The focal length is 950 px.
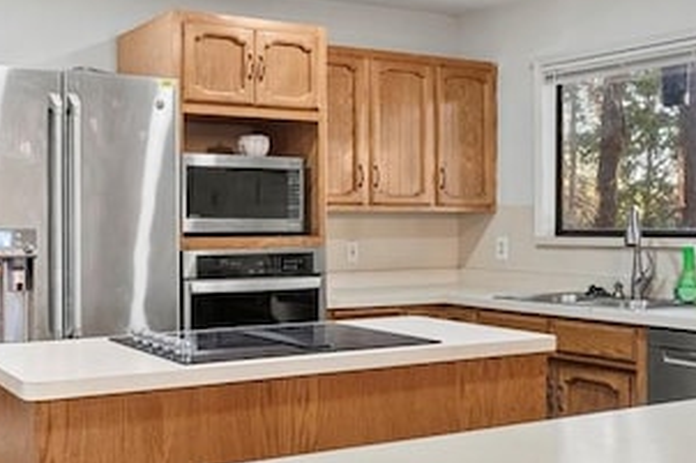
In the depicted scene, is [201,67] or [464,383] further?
[201,67]

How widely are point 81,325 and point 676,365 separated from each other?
2.13 metres

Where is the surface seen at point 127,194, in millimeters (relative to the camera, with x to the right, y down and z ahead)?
(-809, -135, 3424)

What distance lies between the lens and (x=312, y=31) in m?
4.12

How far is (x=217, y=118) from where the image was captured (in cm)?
408

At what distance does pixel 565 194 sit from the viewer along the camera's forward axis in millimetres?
4899

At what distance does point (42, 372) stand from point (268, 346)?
24.5 inches

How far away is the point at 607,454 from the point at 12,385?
1.27m

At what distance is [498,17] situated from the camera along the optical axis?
5095mm

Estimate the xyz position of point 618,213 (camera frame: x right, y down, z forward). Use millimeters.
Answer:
(1276, -88, 4642)

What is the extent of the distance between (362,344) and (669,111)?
2516 mm

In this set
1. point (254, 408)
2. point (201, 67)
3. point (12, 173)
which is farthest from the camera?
point (201, 67)

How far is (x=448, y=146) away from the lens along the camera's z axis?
16.2ft

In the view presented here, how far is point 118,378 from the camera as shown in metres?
2.04

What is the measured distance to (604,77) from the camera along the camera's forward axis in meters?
4.67

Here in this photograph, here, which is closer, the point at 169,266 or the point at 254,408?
the point at 254,408

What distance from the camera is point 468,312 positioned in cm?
440

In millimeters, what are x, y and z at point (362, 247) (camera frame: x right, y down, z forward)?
(71, 84, 4973)

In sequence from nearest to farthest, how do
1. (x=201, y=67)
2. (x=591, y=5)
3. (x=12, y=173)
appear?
(x=12, y=173) < (x=201, y=67) < (x=591, y=5)

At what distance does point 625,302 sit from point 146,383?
265cm

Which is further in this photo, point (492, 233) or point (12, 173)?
point (492, 233)

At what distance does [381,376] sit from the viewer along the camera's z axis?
2431mm

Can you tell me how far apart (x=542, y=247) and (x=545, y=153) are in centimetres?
48
